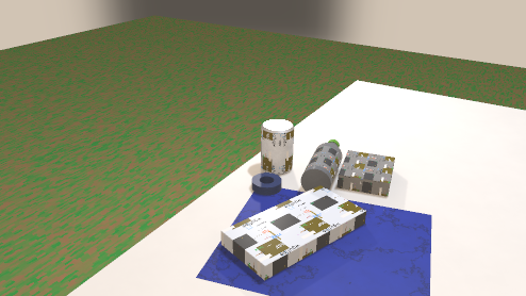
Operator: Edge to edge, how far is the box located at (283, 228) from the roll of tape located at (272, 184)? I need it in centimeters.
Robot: 7
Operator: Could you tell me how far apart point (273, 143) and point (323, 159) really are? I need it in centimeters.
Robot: 12
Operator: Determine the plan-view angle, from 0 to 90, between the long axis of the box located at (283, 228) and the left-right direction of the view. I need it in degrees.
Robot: 40
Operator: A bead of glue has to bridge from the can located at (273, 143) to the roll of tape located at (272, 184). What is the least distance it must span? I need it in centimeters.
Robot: 2
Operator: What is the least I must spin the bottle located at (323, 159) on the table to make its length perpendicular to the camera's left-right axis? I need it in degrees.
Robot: 18
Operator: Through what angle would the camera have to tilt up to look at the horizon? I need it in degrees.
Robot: 26
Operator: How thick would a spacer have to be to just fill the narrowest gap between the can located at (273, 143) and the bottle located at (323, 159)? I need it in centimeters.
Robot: 4
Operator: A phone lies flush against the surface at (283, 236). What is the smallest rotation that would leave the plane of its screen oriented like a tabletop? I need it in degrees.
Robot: 0
